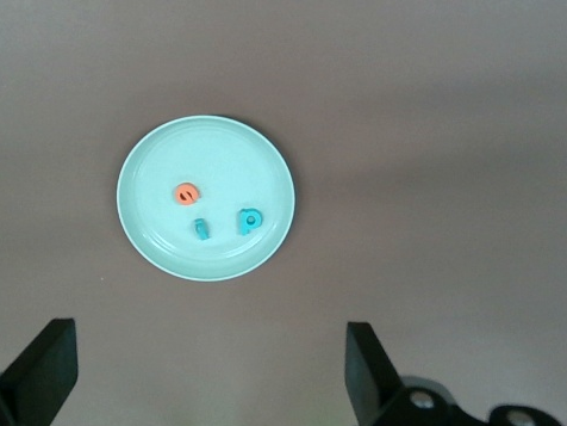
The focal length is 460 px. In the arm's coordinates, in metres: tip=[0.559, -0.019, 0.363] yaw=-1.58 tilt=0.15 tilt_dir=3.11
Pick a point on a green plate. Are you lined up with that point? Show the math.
Green plate: pixel (149, 222)
Spot straight below the gripper: (233, 132)
Gap right in the picture ≈ -0.101 m
Gap up in the picture ≈ -0.108 m
Picture right, in the arm's axes = (cos(yaw), sin(yaw)) = (cos(-1.58), sin(-1.58)) = (-0.009, -1.000)
Picture up, in the arm's axes = (-sin(yaw), cos(yaw)) = (1.000, -0.009)
Move = gap right × picture right + gap up × picture up = -0.101 × (-0.009, -1.000) + (-0.108) × (1.000, -0.009) = (-0.107, 0.102) m
Goal = tip + move = (0.559, -0.019) + (-0.107, 0.102) = (0.452, 0.083) m
Distance to move = √((-0.107)² + 0.102²) = 0.148 m
Lined up (within 0.02 m)? 0.148 ≥ 0.02, so no
